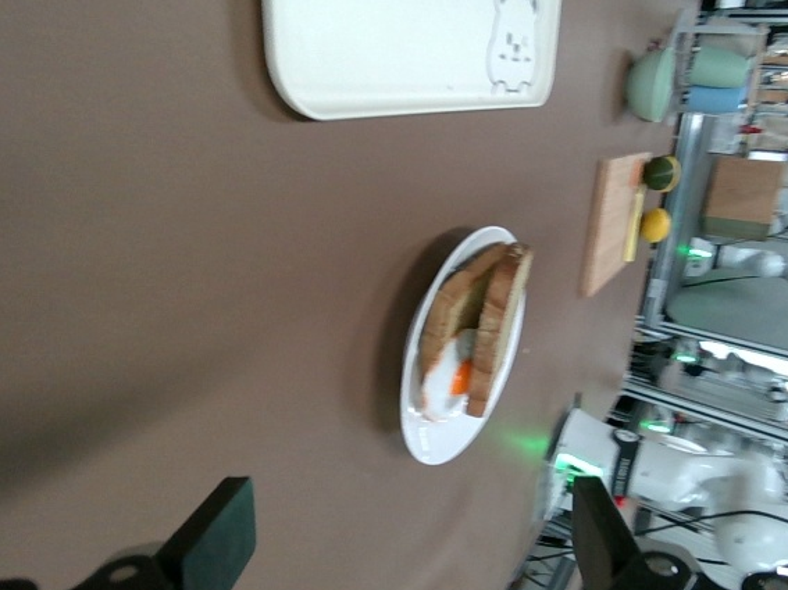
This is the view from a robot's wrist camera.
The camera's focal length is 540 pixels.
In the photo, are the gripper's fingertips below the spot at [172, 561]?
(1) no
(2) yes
(1)
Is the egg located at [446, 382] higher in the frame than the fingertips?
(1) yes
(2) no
(1)
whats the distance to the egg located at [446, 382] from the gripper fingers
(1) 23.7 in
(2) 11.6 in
(2)
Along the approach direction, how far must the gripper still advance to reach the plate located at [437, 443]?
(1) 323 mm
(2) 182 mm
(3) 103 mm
(1)
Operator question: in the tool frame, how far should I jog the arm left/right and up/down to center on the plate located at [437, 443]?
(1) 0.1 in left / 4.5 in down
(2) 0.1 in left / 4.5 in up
(1)
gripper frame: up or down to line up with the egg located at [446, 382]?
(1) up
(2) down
(2)
